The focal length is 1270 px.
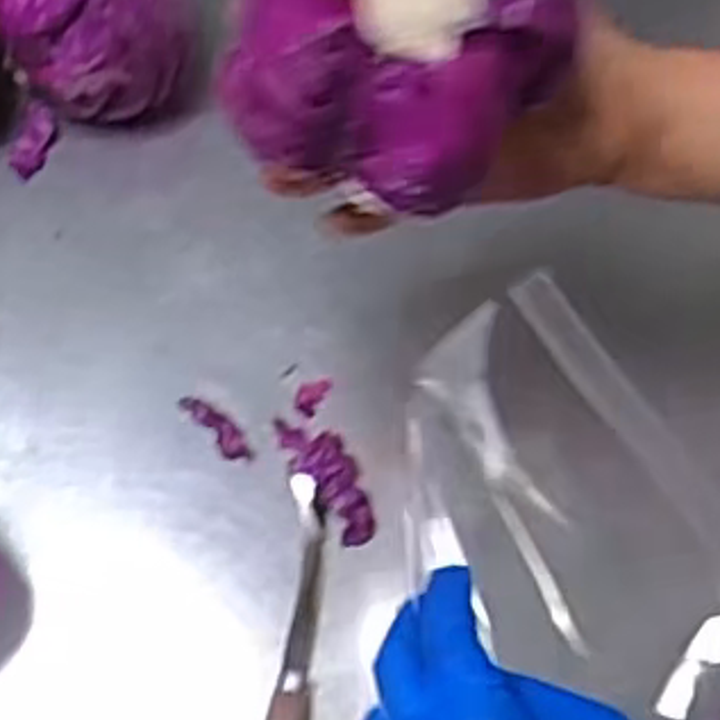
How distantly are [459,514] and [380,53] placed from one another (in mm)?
290

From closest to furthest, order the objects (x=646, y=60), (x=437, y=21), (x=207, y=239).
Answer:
1. (x=437, y=21)
2. (x=646, y=60)
3. (x=207, y=239)

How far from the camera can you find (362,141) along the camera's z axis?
17.34 inches

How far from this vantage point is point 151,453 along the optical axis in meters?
0.723

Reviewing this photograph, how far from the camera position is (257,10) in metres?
0.444

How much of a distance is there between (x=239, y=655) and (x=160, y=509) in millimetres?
95

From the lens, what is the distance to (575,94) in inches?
21.05

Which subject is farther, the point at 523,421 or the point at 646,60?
the point at 523,421

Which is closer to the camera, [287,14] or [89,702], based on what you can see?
[287,14]

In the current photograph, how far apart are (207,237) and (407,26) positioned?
1.216 feet

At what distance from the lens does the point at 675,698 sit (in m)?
0.674

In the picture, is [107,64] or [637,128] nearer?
[637,128]

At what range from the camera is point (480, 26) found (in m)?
0.428

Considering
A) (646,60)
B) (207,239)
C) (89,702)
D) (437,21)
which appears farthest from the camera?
(207,239)

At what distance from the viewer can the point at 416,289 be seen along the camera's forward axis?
75.6 cm

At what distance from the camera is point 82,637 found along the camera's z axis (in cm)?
69.5

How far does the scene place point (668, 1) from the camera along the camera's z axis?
48.27 inches

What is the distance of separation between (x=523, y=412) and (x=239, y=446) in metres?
0.161

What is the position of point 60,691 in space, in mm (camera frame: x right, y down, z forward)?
(-167, 185, 684)

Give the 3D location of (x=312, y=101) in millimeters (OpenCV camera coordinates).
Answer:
(-16, -85, 426)

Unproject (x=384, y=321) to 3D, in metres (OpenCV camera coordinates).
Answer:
(0.014, -0.022, 0.753)

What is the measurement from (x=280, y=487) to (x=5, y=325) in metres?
0.197

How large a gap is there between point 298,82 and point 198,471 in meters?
0.337
